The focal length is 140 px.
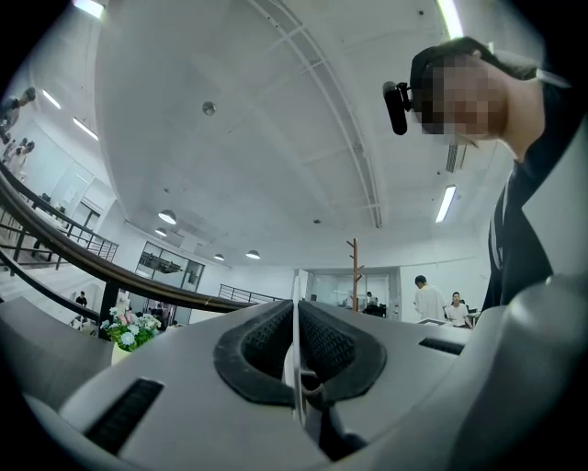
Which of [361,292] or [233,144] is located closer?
[233,144]

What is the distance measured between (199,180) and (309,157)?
314.0 centimetres

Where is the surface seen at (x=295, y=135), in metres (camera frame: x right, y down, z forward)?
(0.025, -1.790, 2.265)

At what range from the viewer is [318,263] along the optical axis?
472.3 cm

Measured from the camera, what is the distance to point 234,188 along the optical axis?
373.2cm

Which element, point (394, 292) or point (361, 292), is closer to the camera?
point (394, 292)

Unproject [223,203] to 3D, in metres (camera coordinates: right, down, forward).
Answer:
(-2.380, -0.977, 4.370)

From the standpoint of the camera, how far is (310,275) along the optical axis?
6014mm

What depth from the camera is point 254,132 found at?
7.418 ft

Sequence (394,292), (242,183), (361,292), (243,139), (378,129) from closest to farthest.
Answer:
(378,129) → (243,139) → (242,183) → (394,292) → (361,292)

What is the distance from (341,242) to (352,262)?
0.784 metres

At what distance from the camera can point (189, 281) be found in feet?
18.941

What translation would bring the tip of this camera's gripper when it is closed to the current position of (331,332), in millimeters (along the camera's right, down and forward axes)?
(14, 5, -41)

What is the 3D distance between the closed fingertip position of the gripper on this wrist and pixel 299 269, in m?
5.507

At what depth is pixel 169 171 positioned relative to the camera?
9.839 ft

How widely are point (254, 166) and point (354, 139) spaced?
2210mm

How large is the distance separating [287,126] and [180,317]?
28.411ft

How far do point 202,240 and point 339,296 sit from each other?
669.5 centimetres

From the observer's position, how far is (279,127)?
2146 mm

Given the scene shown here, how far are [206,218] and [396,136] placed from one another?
6.433 meters

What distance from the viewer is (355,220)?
166.64 inches

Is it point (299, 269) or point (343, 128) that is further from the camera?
point (299, 269)

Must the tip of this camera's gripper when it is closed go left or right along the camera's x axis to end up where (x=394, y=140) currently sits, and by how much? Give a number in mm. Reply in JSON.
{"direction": "right", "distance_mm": 1731}

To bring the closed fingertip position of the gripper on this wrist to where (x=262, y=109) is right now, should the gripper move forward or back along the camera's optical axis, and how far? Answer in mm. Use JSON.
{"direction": "forward", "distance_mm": 1757}

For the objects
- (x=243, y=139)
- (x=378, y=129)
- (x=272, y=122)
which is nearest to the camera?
(x=378, y=129)

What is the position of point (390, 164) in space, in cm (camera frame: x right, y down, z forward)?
(190.4, -134.6, 224.9)

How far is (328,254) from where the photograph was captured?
4652mm
